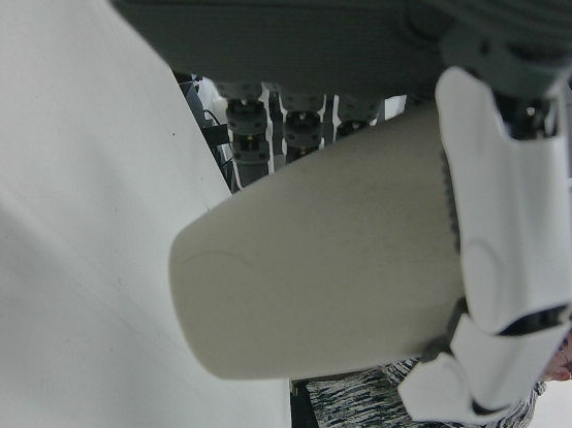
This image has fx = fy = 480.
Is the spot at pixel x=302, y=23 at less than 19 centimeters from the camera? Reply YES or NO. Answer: YES.
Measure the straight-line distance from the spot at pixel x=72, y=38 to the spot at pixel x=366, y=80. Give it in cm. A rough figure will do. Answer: 41 centimeters.
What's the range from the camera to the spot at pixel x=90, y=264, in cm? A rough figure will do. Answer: 40 centimeters.
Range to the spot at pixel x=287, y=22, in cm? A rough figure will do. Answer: 8 centimeters.
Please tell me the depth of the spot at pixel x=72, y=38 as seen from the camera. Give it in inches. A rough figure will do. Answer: 17 inches.
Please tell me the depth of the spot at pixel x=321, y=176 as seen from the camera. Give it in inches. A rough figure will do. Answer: 5 inches.
